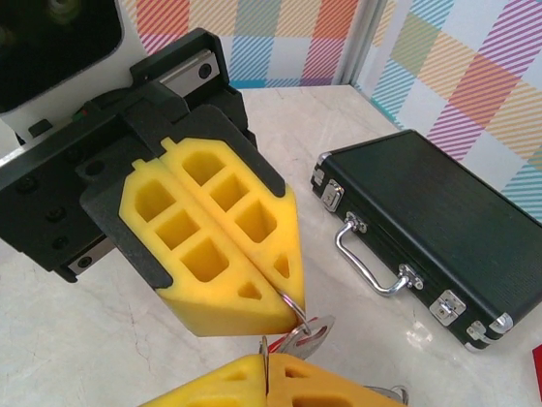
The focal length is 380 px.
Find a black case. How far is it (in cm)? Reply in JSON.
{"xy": [488, 262], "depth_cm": 42.1}
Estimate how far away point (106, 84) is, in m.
0.132
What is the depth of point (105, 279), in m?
0.393
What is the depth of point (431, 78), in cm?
69.7
